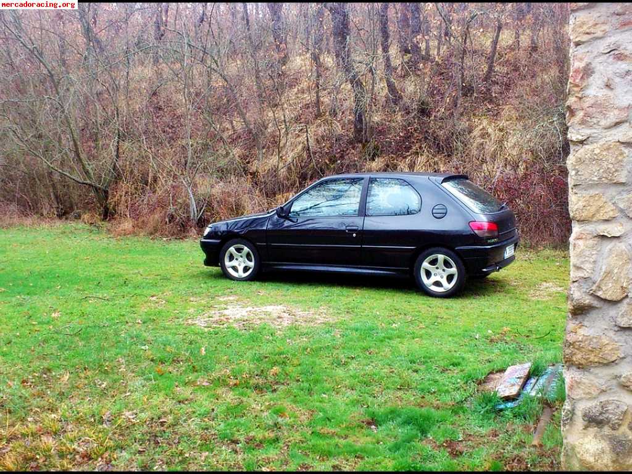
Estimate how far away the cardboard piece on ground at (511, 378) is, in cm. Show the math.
Endpoints: (525, 362), (507, 399)
Actual size ≈ 31.1 cm
Size in the image = sqrt((525 - 507)^2 + (399 - 362)^2) = 41 px
Focal length ≈ 640 px
Distance = focal length * actual size / size in the image = 640 * 31.1 / 41 = 485.5 cm
